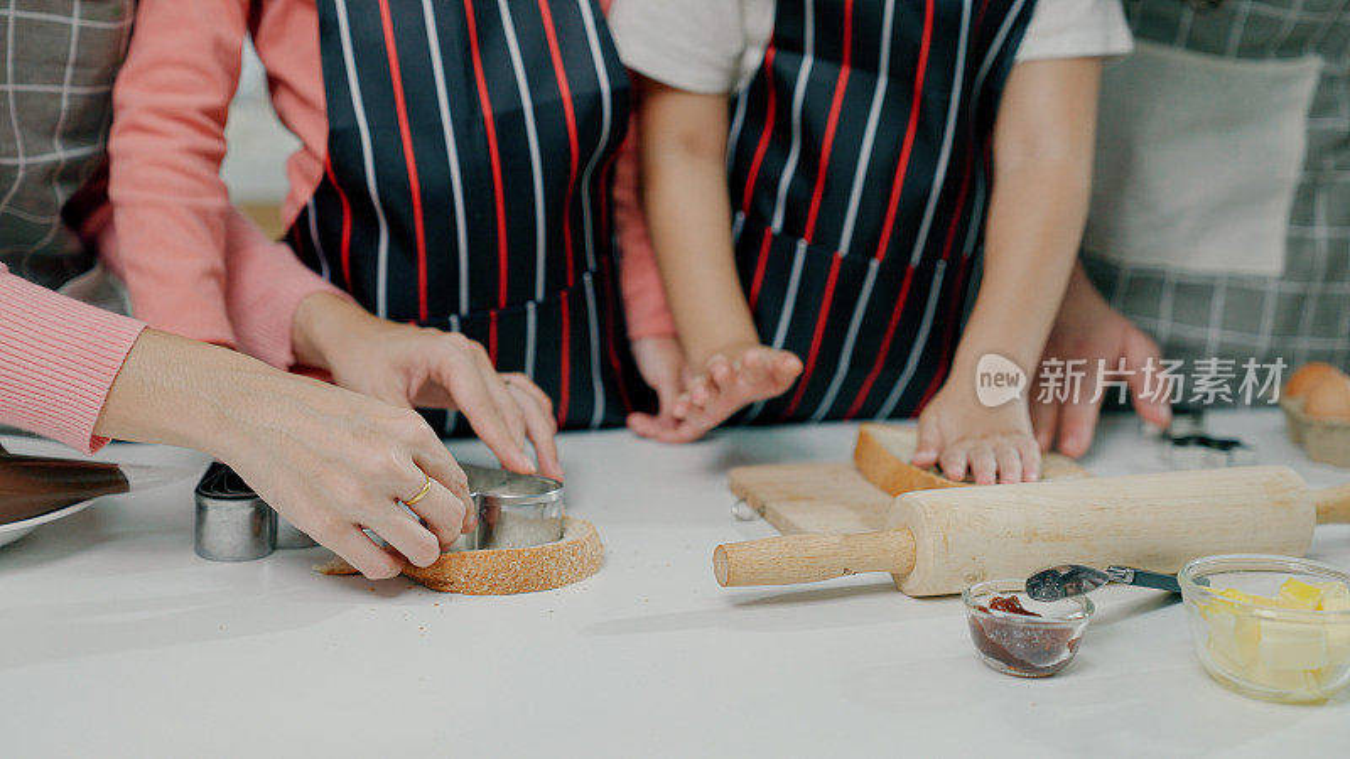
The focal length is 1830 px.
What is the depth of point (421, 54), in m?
1.033
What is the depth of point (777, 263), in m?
1.158
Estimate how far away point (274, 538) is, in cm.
89.5
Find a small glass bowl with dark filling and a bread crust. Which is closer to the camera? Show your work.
Small glass bowl with dark filling: at (1025, 628), depth ≈ 76.7 cm
Bread crust: at (507, 567), depth ≈ 84.9 cm
Compare the depths: 76.7 < 84.9
Closer to the camera: small glass bowl with dark filling
